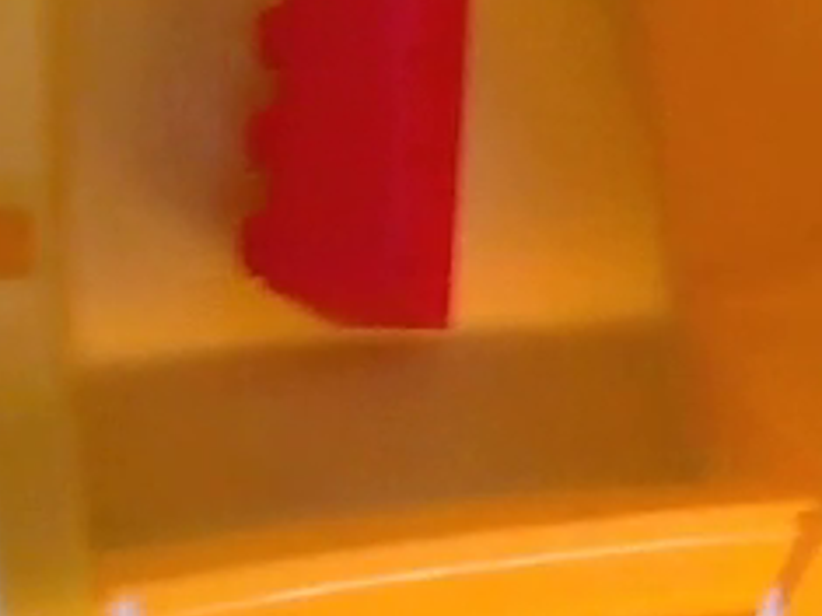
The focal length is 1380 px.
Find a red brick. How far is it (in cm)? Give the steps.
Location: (358, 92)
Opposite edges: (266, 84), (465, 97)
Apparent size = sqrt((465 - 266)^2 + (97 - 84)^2) = 199 px
Real size: about 3.0 cm
Distance = focal length * real size / apparent size = 1380 * 3.0 / 199 = 20.8 cm
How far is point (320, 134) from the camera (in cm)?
19.5
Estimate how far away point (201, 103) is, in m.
0.220
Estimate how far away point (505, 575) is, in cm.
17.9
